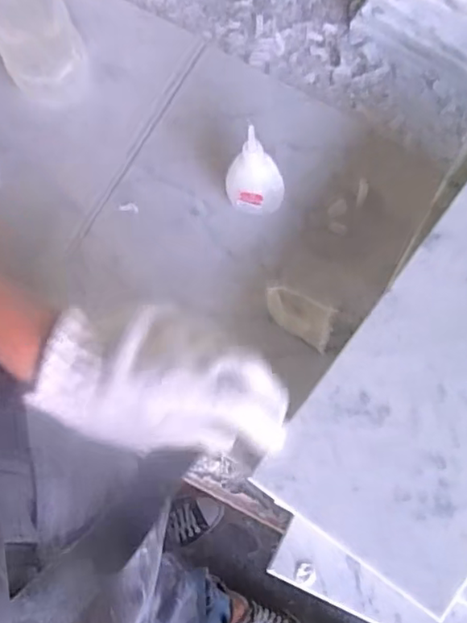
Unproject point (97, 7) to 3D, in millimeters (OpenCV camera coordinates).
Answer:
(-114, -254, 590)

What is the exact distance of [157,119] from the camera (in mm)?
552

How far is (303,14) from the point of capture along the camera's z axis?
1.956 feet

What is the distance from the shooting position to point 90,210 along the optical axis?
532 millimetres

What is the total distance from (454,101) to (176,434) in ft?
1.319

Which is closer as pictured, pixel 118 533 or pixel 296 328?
pixel 118 533

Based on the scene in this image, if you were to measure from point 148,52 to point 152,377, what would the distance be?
0.347 m

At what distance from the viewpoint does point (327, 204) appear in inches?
20.43

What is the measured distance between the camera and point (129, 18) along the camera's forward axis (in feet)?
1.934

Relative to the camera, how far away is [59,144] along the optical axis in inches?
21.41

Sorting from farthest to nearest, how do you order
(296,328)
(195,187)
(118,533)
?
(195,187) → (296,328) → (118,533)

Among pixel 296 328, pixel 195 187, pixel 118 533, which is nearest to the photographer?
pixel 118 533

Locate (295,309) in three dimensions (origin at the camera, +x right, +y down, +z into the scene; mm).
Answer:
(52, 1, 490)

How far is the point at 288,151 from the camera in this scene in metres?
0.543

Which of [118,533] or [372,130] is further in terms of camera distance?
[372,130]

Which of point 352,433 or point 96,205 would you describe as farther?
point 96,205

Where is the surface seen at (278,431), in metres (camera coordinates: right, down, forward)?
(0.030, 0.078, 0.376)

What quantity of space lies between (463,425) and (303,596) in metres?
0.869

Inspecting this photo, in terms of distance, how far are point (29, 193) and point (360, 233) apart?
275 millimetres

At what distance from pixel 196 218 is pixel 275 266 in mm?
77

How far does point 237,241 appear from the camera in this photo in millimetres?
522

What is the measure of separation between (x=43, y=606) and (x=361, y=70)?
0.504m

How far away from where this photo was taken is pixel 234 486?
0.464 meters
